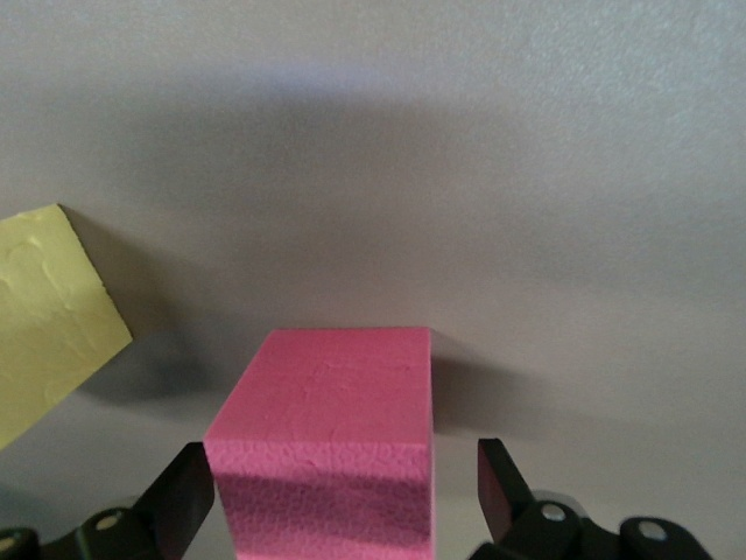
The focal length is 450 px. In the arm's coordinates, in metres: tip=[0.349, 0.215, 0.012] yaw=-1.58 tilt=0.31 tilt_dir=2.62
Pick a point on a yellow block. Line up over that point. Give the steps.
Yellow block: at (63, 327)
Going straight down, the gripper lands at: (346, 446)
Error right in the picture ≈ -0.096 m
Error up in the picture ≈ 0.045 m
Picture right, in the arm's axes = (cos(yaw), sin(yaw)) = (cos(-1.58), sin(-1.58)) = (-0.009, -1.000)
Picture up, in the arm's axes = (-sin(yaw), cos(yaw)) = (1.000, -0.009)
Move = error right * picture right + error up * picture up = -0.096 * (-0.009, -1.000) + 0.045 * (1.000, -0.009) = (0.046, 0.096) m
Goal = tip + move = (0.349, 0.215) + (0.046, 0.096) = (0.395, 0.311) m
Distance to move = sqrt(0.046^2 + 0.096^2) = 0.106 m
Lined up before moving (within 0.02 m)? 0.106 >= 0.02, so no
